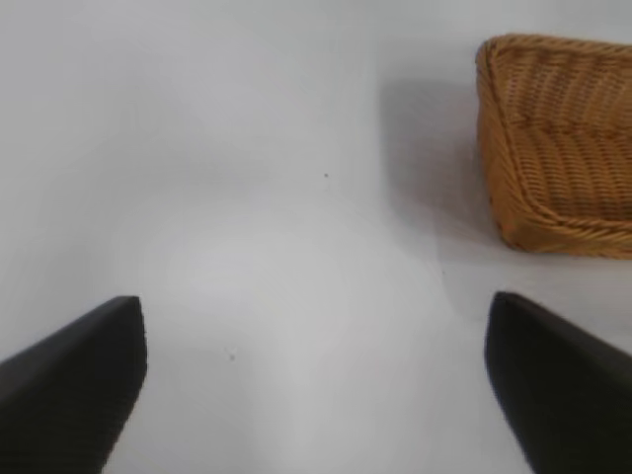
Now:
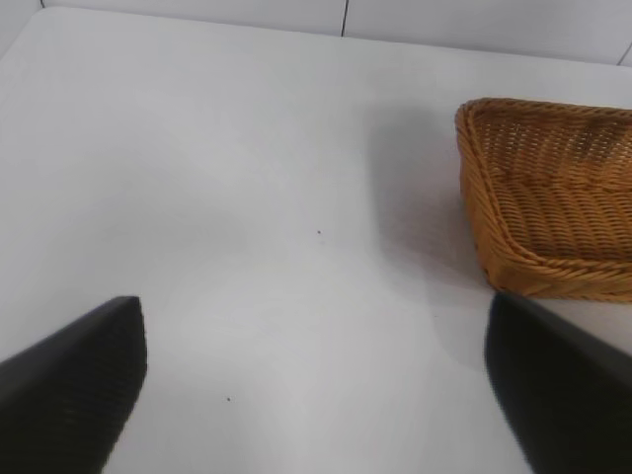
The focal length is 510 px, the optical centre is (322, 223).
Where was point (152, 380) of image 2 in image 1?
[152, 335]
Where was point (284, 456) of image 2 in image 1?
[286, 413]
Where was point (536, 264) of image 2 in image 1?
[555, 224]
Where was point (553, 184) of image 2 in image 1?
[576, 131]
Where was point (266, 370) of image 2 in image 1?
[268, 327]
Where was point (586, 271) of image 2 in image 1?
[607, 231]
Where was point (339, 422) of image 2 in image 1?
[342, 379]
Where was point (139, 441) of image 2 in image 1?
[140, 397]
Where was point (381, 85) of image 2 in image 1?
[395, 16]
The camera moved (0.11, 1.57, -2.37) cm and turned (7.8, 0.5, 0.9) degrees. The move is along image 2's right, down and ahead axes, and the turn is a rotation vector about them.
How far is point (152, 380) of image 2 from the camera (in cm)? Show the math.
In image 1: (152, 335)
Lens distortion: small
With the camera's turn undone = (152, 335) rotated by (-7.8, -0.5, -0.9) degrees = (142, 414)
Parallax in y = 414 − 380 = 34 px
Pixels from centre = 414 − 223 = 191 px
Depth = (focal length × move down − pixels from centre × move ahead) / parallax = (510 × 1.57 − 191 × (-2.37)) / 34 = (800.7 − (-452.67)) / 34 = 1253.37 / 34 = 36.9 cm
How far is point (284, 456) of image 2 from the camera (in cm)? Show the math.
In image 1: (286, 413)
Lens distortion: small
With the camera's turn undone = (286, 413) rotated by (-7.8, -0.5, -0.9) degrees = (283, 498)
Parallax in y = 498 − 456 = 42 px
Pixels from centre = 498 − 223 = 275 px
Depth = (focal length × move down − pixels from centre × move ahead) / parallax = (510 × 1.57 − 275 × (-2.37)) / 42 = (800.7 − (-651.75)) / 42 = 1452.45 / 42 = 34.6 cm
